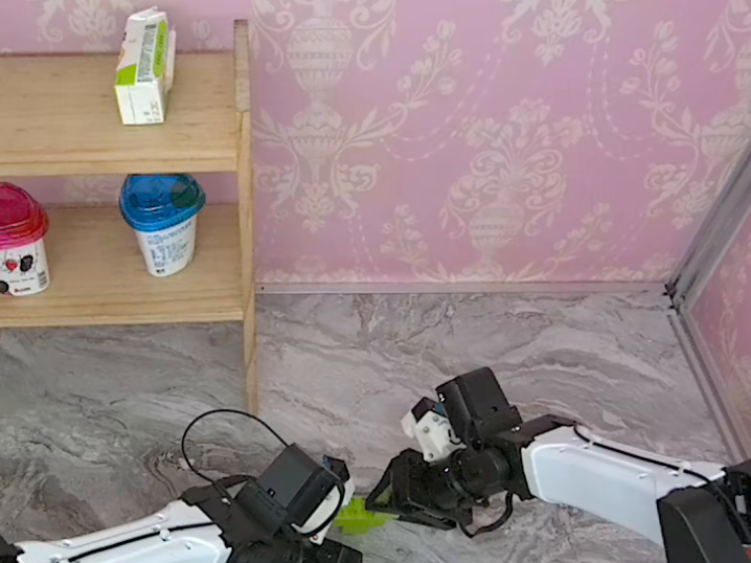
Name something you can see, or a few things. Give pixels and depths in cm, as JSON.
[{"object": "blue lid yogurt cup", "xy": [165, 207], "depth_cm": 87.8}, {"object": "pink lid yogurt cup", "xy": [5, 223], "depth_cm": 84.7}]
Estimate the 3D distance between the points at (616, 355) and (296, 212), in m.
0.52
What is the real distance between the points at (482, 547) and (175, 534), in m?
0.50
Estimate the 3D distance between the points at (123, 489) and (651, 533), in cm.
64.2
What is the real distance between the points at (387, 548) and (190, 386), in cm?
36.0
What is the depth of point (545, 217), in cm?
116.0
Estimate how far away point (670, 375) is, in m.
1.12
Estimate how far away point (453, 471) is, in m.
0.82
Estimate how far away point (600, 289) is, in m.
1.25
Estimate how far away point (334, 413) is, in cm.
107.9
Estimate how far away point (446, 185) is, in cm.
111.0
